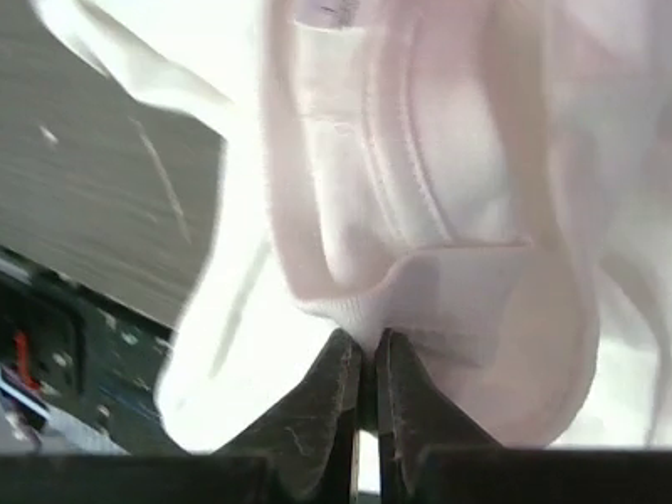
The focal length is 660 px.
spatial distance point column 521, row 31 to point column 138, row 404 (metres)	0.383
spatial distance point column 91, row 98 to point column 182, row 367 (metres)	0.175
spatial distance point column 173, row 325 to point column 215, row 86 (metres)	0.164
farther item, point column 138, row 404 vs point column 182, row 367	point column 138, row 404
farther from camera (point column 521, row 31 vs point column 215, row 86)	point column 215, row 86
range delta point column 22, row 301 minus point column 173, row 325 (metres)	0.095
